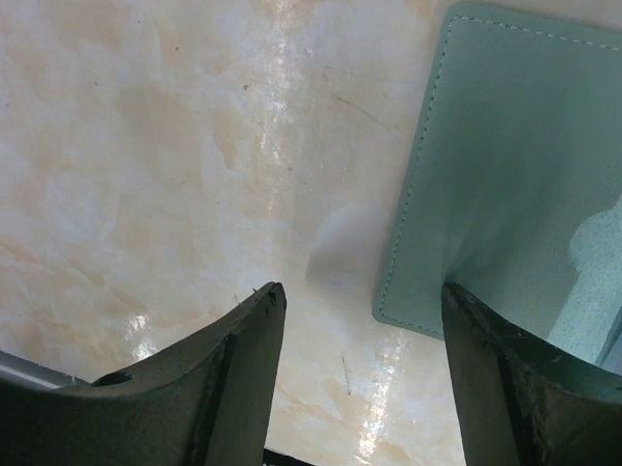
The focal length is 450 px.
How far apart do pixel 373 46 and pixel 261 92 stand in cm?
3.8

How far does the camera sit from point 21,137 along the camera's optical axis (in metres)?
0.183

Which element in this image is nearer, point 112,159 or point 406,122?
point 406,122

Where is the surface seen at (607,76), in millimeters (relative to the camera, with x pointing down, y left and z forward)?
(-41, -77, 107)

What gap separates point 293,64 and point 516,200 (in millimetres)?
78

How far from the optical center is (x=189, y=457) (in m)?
0.069

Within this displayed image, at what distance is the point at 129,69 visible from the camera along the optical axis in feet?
0.509

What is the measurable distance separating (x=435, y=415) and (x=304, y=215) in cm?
9.5

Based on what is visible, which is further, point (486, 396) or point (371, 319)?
point (371, 319)

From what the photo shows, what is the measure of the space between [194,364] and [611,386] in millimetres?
68

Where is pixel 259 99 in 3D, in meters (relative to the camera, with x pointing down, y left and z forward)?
(-0.042, 0.016, 0.144)

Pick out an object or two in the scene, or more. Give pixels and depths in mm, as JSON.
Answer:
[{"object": "card holder", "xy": [529, 162], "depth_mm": 122}, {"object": "bare worktop", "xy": [102, 140], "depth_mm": 171}]

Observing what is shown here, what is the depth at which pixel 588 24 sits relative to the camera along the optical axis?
10.5 cm

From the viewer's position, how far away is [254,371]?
109mm

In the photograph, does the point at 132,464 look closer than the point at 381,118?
Yes

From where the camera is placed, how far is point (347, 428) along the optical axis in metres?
0.191

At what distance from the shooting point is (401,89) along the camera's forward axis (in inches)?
5.00

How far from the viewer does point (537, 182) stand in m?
0.124
